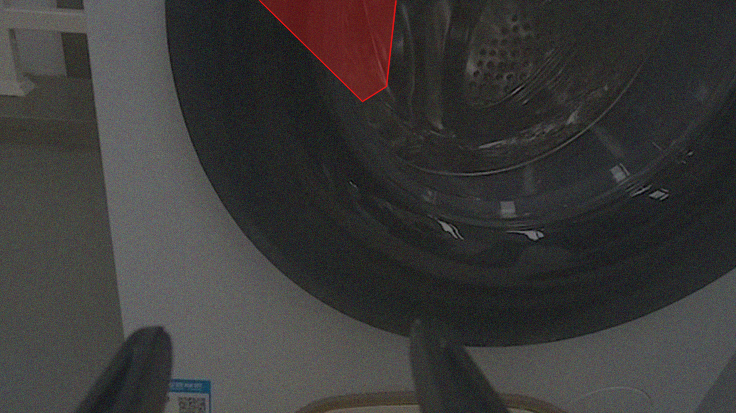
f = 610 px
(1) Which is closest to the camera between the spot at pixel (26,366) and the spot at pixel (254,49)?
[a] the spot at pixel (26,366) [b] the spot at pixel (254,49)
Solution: b
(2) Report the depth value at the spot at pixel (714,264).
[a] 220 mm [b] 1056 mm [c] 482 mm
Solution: c
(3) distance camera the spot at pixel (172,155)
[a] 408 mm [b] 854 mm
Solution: a
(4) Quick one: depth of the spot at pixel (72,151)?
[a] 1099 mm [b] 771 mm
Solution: a
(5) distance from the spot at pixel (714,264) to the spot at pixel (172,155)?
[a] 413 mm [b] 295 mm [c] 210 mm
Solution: a
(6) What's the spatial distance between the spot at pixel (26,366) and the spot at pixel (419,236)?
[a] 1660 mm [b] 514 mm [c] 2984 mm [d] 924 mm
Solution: b
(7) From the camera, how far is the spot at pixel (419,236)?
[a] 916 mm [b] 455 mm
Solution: b
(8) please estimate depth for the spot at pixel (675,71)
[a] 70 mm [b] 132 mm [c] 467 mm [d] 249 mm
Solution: c
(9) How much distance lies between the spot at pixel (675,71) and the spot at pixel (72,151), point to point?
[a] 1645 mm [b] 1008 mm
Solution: b
